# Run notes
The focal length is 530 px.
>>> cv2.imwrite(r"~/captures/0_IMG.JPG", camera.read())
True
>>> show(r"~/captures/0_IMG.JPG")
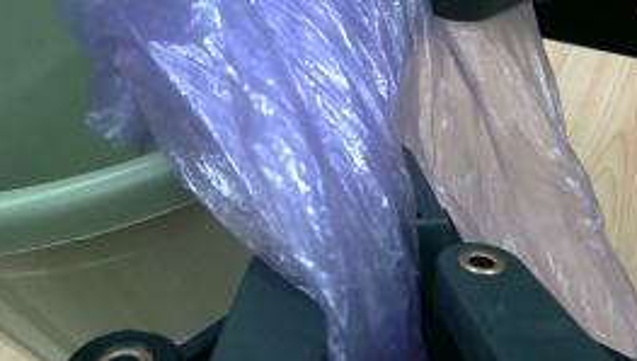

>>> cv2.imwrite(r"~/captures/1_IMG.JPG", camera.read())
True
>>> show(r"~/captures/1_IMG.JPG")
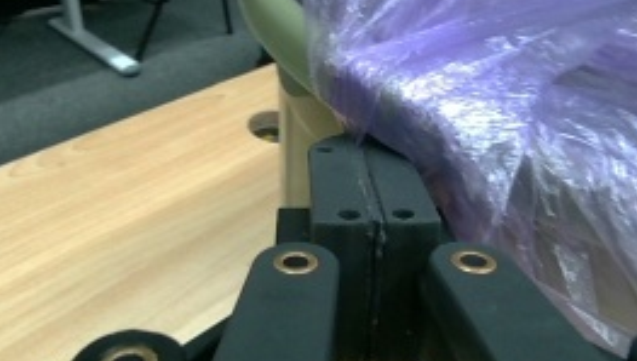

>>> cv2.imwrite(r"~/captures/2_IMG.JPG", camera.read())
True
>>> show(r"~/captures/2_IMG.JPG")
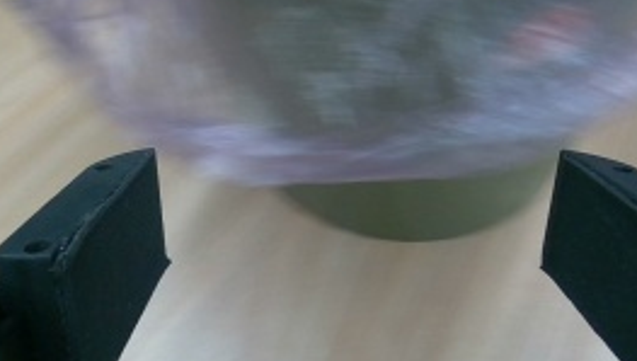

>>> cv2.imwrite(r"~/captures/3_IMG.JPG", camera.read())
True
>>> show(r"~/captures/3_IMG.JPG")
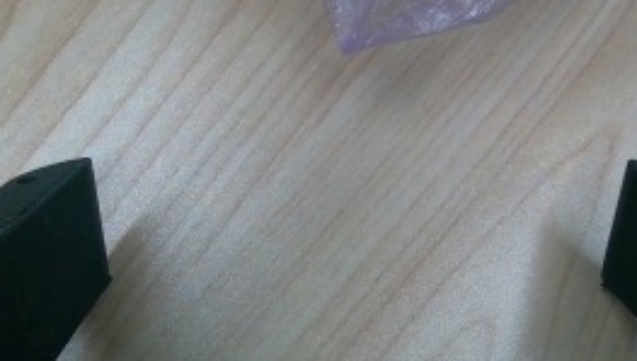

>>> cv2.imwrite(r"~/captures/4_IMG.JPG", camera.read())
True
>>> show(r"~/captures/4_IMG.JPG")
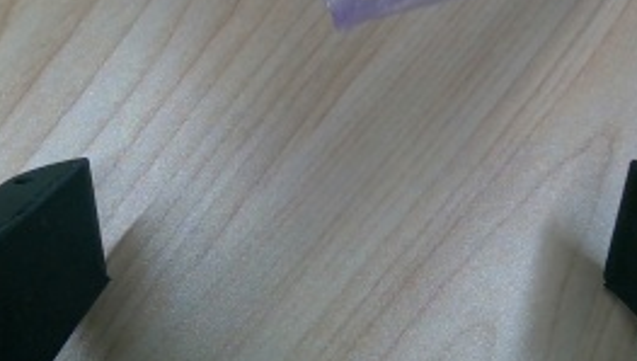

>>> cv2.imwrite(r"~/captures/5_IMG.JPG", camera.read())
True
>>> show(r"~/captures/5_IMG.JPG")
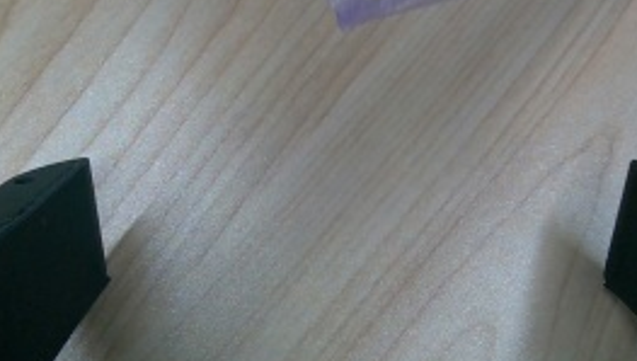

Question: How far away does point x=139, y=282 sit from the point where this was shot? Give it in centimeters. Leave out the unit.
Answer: 9.4

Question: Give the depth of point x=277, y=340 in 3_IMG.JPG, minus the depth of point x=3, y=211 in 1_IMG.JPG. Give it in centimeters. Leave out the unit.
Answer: -23.5

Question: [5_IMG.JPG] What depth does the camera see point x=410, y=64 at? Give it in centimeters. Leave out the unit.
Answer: 11.4

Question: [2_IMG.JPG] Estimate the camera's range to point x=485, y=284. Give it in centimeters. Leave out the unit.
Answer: 21.3

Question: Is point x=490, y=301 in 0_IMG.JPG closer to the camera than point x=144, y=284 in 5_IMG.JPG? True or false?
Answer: true

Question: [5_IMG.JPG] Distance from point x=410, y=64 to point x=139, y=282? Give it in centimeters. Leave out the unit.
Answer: 7.1

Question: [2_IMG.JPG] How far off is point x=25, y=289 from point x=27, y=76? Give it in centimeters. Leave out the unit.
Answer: 32.5

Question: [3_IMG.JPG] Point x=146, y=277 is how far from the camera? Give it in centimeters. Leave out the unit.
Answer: 9.5

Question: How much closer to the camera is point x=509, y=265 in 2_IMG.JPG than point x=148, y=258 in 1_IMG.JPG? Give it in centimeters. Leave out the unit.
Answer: 9.3

